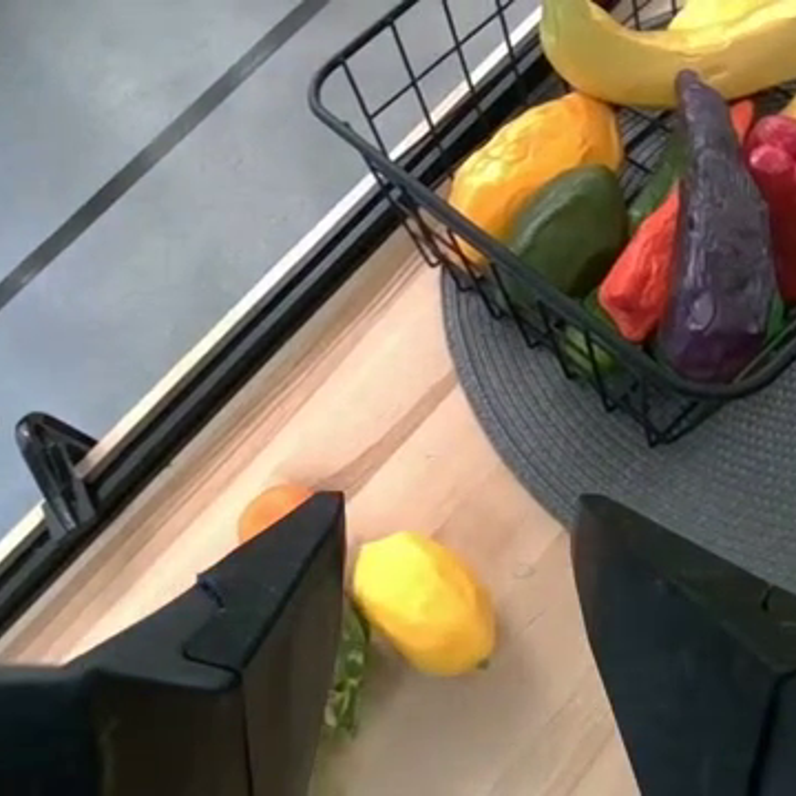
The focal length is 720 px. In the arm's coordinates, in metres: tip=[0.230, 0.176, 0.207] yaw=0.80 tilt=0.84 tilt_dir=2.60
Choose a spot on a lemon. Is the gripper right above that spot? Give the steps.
Lemon: pixel (423, 602)
Going straight down, the gripper lands at: (561, 676)
Offset right in the picture ≈ -0.048 m
Offset up in the picture ≈ 0.025 m
Picture right, in the arm's axes = (cos(yaw), sin(yaw)) = (cos(0.80), sin(0.80)) = (0.697, 0.717)
Picture up, in the arm's axes = (-sin(yaw), cos(yaw)) = (-0.717, 0.697)
Move = offset right × picture right + offset up × picture up = -0.048 × (0.697, 0.717) + 0.025 × (-0.717, 0.697) = (-0.051, -0.017) m
Goal = tip + move = (0.230, 0.176) + (-0.051, -0.017) = (0.179, 0.159) m
Length of the move = √((-0.051)² + (-0.017)²) = 0.054 m
Lined up (within 0.02 m)? 0.054 ≥ 0.02, so no
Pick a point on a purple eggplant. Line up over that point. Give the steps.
Purple eggplant: pixel (717, 211)
Going straight down, the gripper lands at: (561, 676)
Offset right in the picture ≈ 0.079 m
Offset up in the picture ≈ 0.155 m
Picture right, in the arm's axes = (cos(yaw), sin(yaw)) = (cos(0.80), sin(0.80)) = (0.697, 0.717)
Picture up, in the arm's axes = (-sin(yaw), cos(yaw)) = (-0.717, 0.697)
Move = offset right × picture right + offset up × picture up = 0.079 × (0.697, 0.717) + 0.155 × (-0.717, 0.697) = (-0.056, 0.165) m
Goal = tip + move = (0.230, 0.176) + (-0.056, 0.165) = (0.174, 0.341) m
Length of the move = √((-0.056)² + 0.165²) = 0.174 m
Already lined up (within 0.02 m)? 0.174 ≥ 0.02, so no
